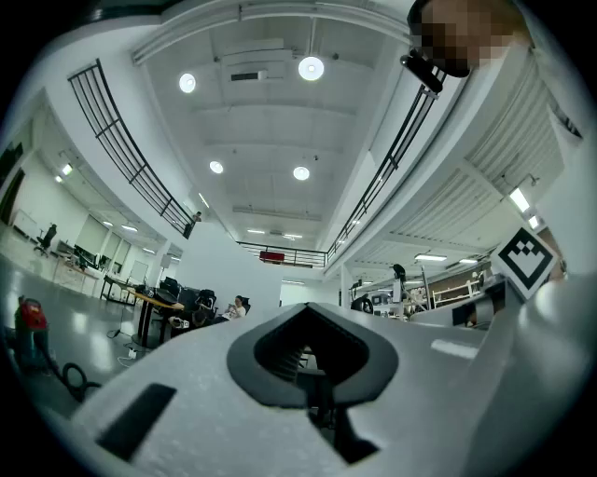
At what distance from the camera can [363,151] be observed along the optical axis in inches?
135.21

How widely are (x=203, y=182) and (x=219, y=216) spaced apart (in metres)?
2.17

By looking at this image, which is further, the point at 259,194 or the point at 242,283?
the point at 259,194

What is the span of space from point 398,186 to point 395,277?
133.6cm

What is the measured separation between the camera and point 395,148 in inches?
85.90

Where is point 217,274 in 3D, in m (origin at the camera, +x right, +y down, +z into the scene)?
(-2.722, 1.237, 4.098)

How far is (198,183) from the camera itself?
503.8 centimetres

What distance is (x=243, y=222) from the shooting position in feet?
28.78

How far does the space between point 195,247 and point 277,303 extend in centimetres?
362.9

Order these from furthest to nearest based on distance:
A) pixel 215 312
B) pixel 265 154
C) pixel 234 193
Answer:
pixel 234 193 → pixel 265 154 → pixel 215 312

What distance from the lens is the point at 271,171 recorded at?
5582 mm

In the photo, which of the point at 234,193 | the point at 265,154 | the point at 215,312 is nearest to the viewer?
the point at 215,312

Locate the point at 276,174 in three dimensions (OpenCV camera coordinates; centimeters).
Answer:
(-106.4, -266.0, 567.7)

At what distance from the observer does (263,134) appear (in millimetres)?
4215

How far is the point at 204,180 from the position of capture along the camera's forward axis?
539.3 centimetres

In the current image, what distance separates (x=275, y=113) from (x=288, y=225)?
620.4 centimetres

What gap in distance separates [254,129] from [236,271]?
16.036 feet

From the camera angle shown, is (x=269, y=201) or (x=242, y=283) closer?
(x=242, y=283)

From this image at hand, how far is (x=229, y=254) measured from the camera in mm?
4499

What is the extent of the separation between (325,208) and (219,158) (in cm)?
549.3

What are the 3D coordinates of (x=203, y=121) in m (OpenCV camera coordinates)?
(-3.507, -4.148, 3.576)

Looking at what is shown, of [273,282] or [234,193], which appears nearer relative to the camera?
[273,282]

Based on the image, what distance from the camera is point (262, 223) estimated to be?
874.4 centimetres
